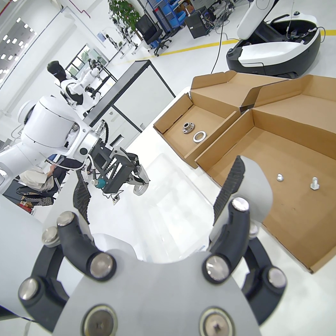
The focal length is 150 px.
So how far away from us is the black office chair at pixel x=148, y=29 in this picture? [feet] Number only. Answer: 11.5
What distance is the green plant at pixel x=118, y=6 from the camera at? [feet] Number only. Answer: 11.6
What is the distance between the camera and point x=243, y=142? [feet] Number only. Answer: 1.5
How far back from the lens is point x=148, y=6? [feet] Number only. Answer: 12.7
